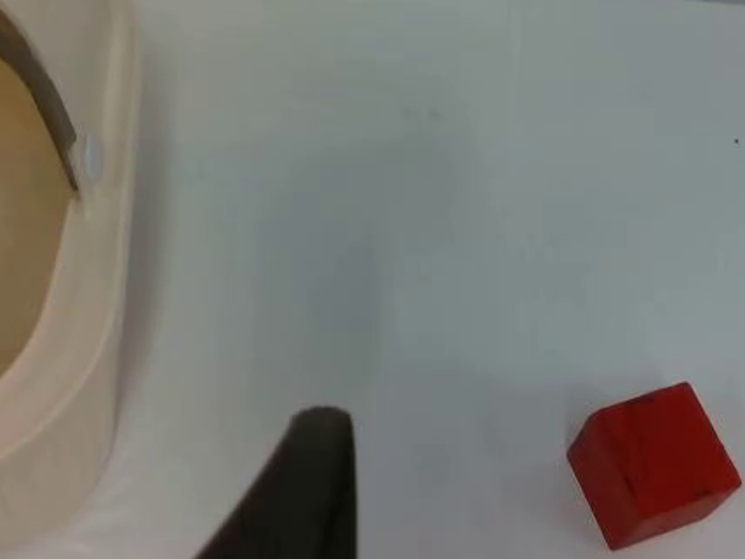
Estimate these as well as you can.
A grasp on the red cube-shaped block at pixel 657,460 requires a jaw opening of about 6.9 centimeters.
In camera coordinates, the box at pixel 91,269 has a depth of 38.0 centimeters.
